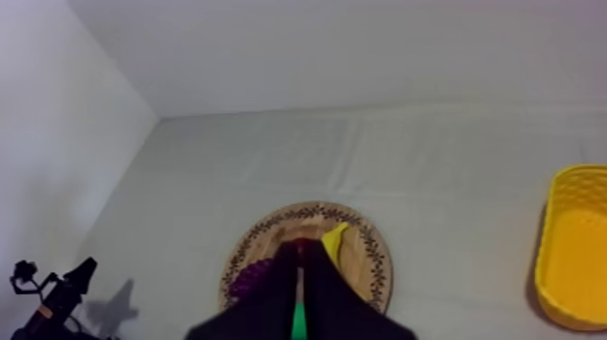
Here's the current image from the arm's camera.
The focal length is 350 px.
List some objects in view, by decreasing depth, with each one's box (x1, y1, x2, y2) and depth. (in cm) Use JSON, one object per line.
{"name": "yellow banana", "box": [321, 222, 349, 270], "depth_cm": 55.5}
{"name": "round wooden board", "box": [219, 201, 392, 313], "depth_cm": 52.8}
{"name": "yellow basket", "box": [535, 165, 607, 331], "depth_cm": 40.1}

